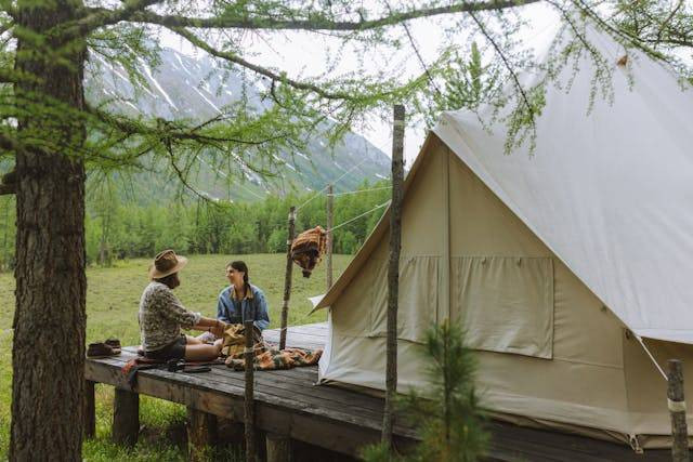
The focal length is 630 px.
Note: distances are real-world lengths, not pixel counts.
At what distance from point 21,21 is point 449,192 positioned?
275 cm

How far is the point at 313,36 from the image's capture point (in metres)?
2.95

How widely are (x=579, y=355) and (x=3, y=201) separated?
389 centimetres

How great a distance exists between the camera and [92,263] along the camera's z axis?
21203 mm

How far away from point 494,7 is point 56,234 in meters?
2.39

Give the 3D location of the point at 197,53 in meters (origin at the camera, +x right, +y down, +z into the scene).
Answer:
(-0.82, -0.97, 3.45)

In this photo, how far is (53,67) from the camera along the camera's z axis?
10.5ft

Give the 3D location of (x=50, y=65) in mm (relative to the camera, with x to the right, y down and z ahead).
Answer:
(-1487, -832, 3156)

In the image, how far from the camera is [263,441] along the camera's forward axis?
215 inches

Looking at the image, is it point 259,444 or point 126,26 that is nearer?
point 126,26

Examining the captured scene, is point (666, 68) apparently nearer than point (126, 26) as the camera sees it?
No

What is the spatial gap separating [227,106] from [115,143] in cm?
81

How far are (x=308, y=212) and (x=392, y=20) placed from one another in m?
19.4

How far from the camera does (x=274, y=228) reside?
22.3 meters

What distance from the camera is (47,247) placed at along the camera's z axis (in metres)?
3.23

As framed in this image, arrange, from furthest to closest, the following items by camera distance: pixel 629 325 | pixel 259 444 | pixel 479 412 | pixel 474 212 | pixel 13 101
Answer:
pixel 259 444
pixel 474 212
pixel 629 325
pixel 13 101
pixel 479 412

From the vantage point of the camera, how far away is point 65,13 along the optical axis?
3.21 m

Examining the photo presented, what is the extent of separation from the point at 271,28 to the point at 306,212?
63.2 ft

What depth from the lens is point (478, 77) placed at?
329cm

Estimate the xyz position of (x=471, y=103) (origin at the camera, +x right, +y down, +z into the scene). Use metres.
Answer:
(0.78, -0.80, 3.93)

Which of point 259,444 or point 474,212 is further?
point 259,444

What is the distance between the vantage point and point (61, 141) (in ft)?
7.82

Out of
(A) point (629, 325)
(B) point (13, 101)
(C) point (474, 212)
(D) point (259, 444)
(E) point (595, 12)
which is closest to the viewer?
(B) point (13, 101)
